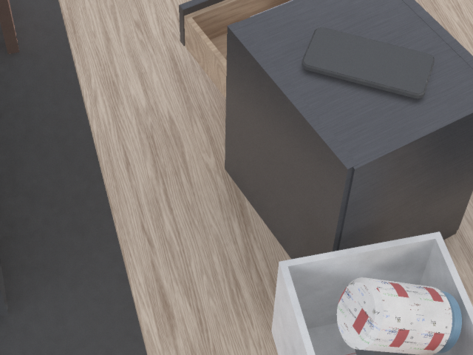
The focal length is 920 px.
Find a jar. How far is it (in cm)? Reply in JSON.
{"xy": [397, 317], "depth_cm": 97.9}
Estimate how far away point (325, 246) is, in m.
1.151
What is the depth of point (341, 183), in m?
1.037
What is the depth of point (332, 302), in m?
1.167
